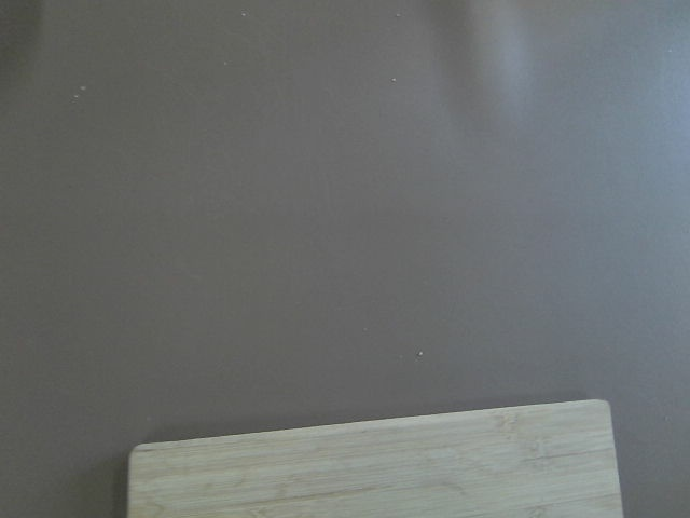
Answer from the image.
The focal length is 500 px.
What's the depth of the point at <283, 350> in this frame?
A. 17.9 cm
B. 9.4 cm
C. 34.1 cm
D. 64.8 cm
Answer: C.
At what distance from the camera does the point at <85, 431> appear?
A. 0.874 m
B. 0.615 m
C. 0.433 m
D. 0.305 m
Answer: D.
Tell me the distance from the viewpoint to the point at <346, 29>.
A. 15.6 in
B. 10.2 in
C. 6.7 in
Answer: A.
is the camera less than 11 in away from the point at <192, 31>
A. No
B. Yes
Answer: A.
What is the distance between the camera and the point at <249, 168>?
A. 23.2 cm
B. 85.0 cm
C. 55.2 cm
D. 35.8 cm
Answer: D.
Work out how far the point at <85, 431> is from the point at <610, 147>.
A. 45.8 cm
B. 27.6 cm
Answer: A.
